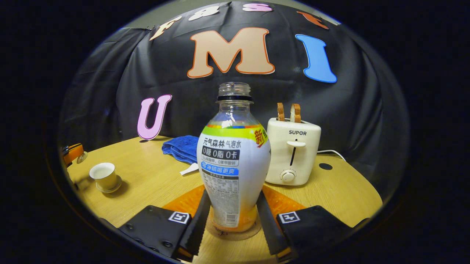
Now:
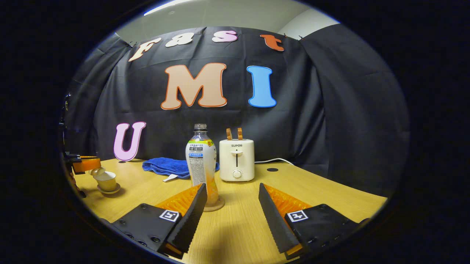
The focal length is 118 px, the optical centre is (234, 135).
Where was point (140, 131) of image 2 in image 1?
[165, 105]
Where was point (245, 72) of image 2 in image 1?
[294, 39]
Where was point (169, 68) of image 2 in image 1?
[196, 35]
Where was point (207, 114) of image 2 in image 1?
[249, 84]
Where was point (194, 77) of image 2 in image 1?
[228, 41]
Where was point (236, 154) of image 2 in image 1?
[294, 148]
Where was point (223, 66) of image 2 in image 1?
[264, 30]
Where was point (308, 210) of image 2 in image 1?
on the gripper
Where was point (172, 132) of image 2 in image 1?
[203, 105]
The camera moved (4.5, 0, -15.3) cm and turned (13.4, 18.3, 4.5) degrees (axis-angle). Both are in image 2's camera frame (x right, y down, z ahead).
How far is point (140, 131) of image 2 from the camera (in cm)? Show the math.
In image 1: (165, 105)
Lens distortion: too large to triangulate
Depth by eye ≈ 63.5 cm
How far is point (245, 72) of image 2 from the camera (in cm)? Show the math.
In image 1: (294, 39)
Lens distortion: too large to triangulate
Depth by eye ≈ 64.1 cm
